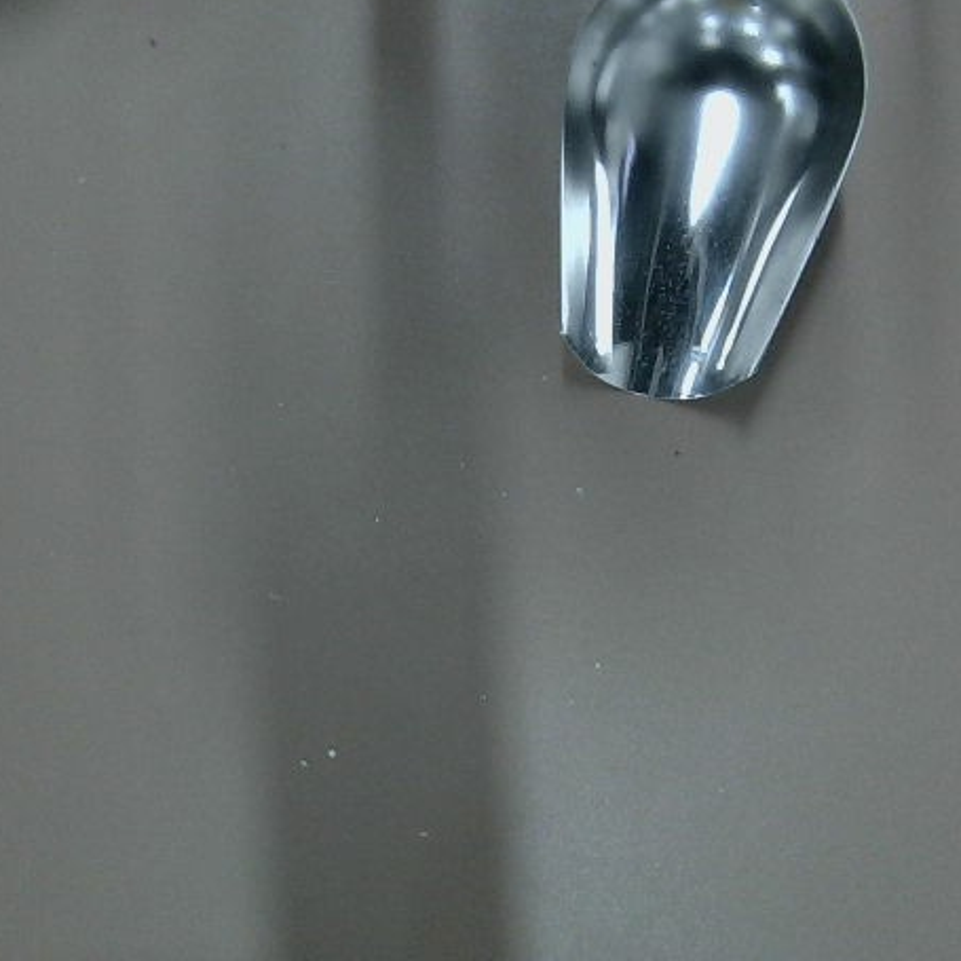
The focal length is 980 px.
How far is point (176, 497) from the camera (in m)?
0.365
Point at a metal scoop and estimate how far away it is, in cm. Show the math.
Position in the image: (717, 79)
Edges: (562, 173), (843, 173)
Span in pixels = 843 - 562 = 281 px
Physical span ≈ 9.3 cm
Distance = focal length · physical span / span in pixels = 980 · 9.3 / 281 = 32.4 cm
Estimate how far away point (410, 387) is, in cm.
36.1
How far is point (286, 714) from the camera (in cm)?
36.0
